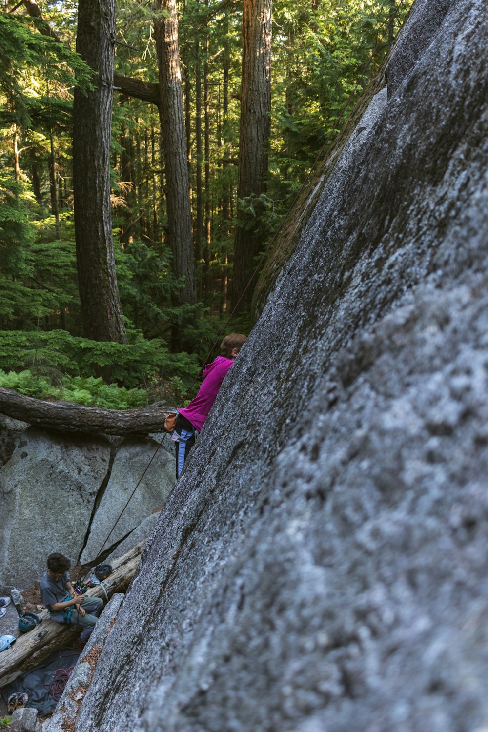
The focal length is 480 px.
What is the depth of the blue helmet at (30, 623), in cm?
534.4
